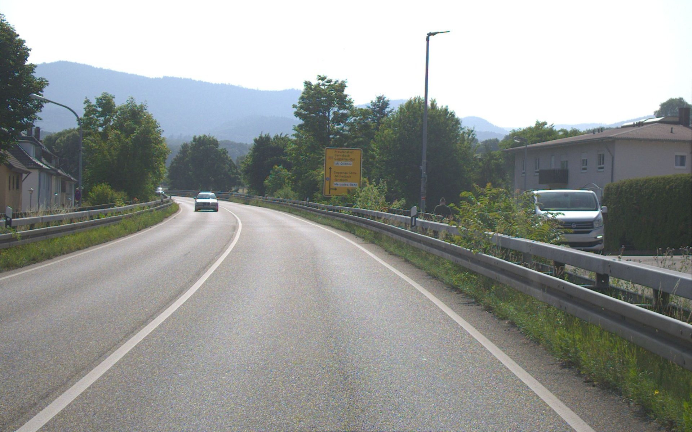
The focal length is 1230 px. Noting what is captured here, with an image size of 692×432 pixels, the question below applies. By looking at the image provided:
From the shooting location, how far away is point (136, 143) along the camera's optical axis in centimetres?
7281

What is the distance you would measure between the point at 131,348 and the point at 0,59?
4883 centimetres

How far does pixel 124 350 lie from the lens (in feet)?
38.1

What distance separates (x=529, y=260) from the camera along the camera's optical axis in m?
16.8

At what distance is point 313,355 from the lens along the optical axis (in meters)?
11.4

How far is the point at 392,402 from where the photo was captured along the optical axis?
895cm

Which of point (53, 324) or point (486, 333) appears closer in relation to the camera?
point (486, 333)

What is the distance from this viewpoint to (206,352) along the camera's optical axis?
11557 millimetres

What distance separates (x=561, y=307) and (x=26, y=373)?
5.59m

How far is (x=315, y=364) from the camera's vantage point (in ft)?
35.4

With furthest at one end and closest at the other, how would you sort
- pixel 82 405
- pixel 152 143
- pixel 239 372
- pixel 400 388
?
pixel 152 143 → pixel 239 372 → pixel 400 388 → pixel 82 405

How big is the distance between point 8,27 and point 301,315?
4618 cm

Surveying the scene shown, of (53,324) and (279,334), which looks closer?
(279,334)

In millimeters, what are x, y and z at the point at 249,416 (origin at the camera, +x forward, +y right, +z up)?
(8286, -633, -1369)

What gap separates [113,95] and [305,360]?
68719 mm

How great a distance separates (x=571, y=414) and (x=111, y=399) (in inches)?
130

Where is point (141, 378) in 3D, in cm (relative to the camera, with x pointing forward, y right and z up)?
(1001, -164, -134)

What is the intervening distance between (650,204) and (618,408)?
146 ft

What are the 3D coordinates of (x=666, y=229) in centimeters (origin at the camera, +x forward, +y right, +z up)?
(5066, 1323, -71)

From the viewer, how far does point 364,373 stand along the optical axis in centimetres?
1033

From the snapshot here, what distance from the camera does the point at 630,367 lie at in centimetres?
941

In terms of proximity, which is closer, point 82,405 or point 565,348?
point 82,405

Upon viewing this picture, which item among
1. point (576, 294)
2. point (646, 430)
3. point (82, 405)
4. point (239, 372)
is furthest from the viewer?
point (576, 294)
